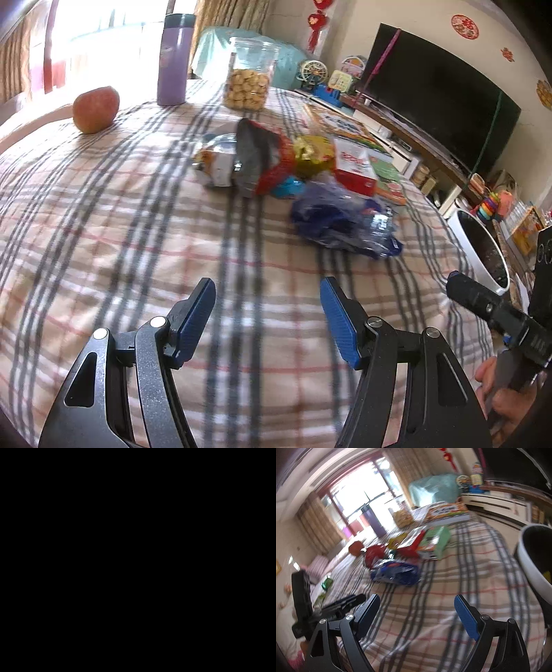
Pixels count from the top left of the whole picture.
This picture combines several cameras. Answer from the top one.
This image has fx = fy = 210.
Input: The plaid cloth at (103, 241) — depth in inches? Tell me briefly.
Output: It's 5.3 inches away.
Input: From the camera's viewpoint, is the surface at (144, 182) closer in than the red snack bag at (266, 159)?
Output: no
Input: Check which of the surface at (357, 226) and the surface at (392, 100) is farther from the camera. Tell me briefly.
Output: Farther: the surface at (392, 100)
Input: Work out how far the crinkly glossy blue plastic wrapper at (342, 221) is from the camera's viewpoint. Give it in inches. Tell me briefly.
Output: Roughly 5.8 inches from the viewpoint.
